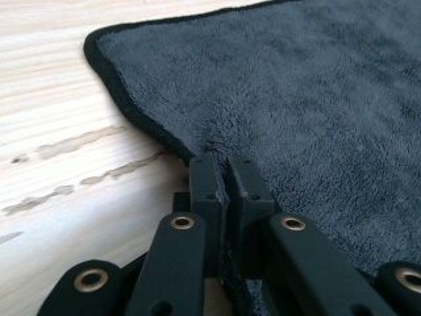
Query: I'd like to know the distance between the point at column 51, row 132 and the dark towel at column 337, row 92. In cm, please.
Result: 18.7 cm
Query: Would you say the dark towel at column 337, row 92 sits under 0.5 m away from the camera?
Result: Yes
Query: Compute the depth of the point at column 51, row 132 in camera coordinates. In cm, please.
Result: 14.6 cm
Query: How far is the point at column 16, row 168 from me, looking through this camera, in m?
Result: 0.132 m
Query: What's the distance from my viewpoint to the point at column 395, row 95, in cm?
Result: 22.3 cm
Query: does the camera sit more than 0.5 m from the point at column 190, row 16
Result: No
